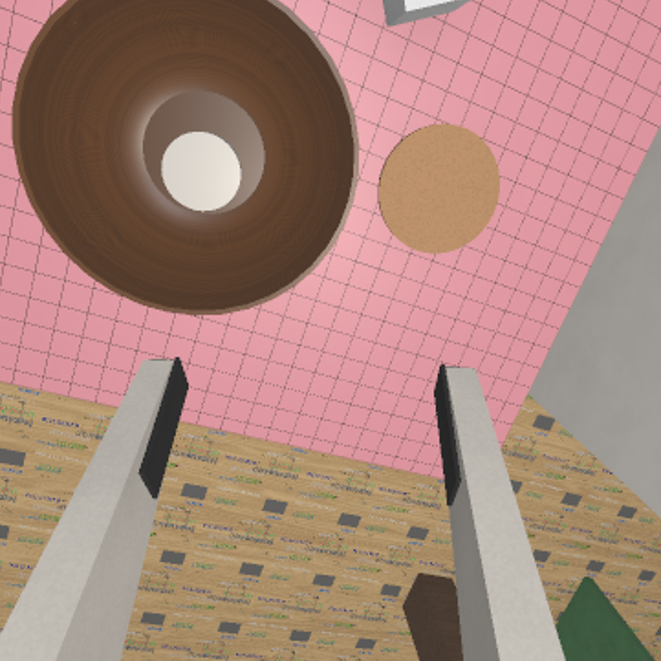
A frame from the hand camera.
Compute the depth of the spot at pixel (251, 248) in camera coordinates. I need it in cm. Roughly 33.8cm.
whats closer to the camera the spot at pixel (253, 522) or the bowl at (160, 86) Should be the bowl at (160, 86).
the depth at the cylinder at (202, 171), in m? I'd estimate 0.310m.
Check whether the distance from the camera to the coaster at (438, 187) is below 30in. yes
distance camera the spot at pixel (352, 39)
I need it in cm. Its depth is about 31.9cm.
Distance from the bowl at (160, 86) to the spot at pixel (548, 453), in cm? I'd say 162.4cm.
